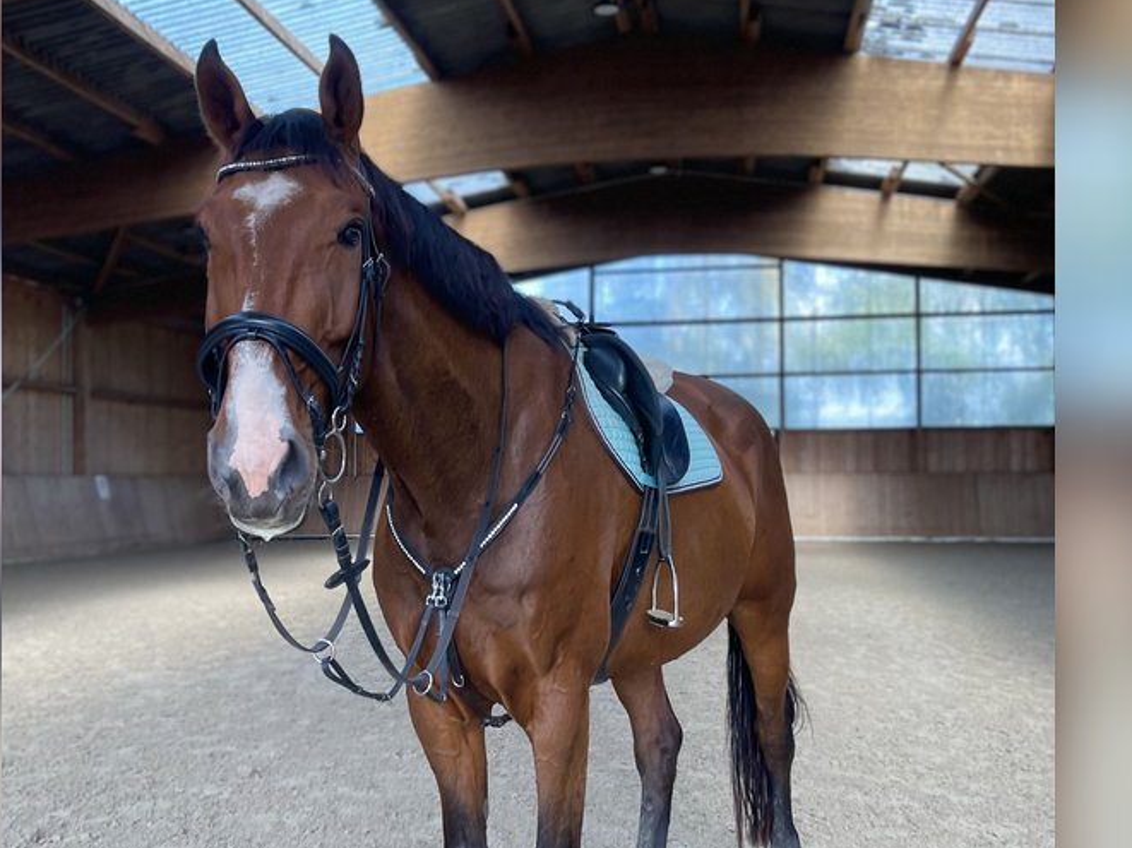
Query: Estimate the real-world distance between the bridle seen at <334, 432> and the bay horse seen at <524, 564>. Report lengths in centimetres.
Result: Around 47.6 centimetres, point to point.
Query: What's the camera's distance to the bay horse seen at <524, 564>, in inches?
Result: Estimated at 86.7 inches.
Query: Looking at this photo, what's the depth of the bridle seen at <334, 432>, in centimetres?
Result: The bridle seen at <334, 432> sits about 191.5 centimetres away.
